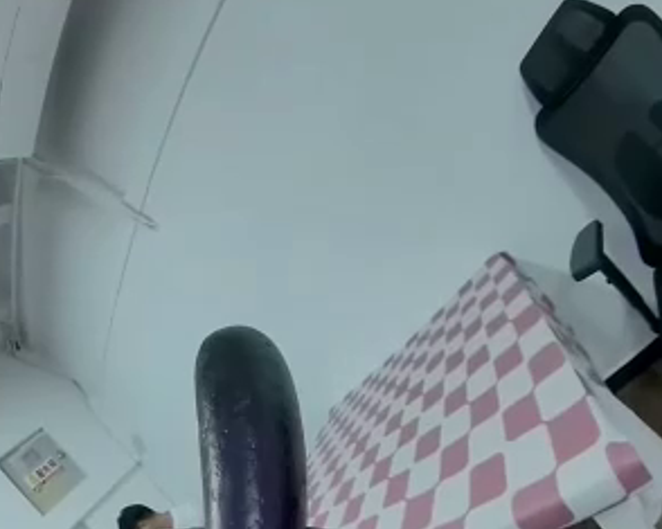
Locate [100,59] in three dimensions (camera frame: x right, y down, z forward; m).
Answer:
(-1.059, -1.102, 1.421)

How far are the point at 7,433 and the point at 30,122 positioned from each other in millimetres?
2187

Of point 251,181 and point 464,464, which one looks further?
point 251,181

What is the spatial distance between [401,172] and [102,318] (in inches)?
76.44

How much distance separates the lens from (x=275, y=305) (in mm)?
1503

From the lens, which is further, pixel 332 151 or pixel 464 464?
pixel 332 151

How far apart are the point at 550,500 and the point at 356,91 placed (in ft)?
4.085

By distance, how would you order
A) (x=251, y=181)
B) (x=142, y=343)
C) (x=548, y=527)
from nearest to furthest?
(x=548, y=527), (x=251, y=181), (x=142, y=343)

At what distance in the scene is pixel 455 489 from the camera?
448mm

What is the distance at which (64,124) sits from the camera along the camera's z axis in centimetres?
158.6

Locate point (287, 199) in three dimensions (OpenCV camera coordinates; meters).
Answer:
(-0.168, -0.261, 1.375)

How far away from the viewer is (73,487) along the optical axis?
5.368 ft

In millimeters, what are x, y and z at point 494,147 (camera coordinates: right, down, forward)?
(533, -394, 1128)

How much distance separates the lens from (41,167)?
1591mm

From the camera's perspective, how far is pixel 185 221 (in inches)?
60.23

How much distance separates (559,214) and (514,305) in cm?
53.5

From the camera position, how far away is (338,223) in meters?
1.341

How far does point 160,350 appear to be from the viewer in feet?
5.893

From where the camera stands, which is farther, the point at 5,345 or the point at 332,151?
the point at 5,345

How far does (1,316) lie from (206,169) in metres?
2.211

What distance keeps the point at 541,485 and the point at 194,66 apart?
1.674 meters

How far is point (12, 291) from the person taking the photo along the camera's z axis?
1.907m

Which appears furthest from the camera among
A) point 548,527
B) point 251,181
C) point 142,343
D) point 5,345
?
point 5,345
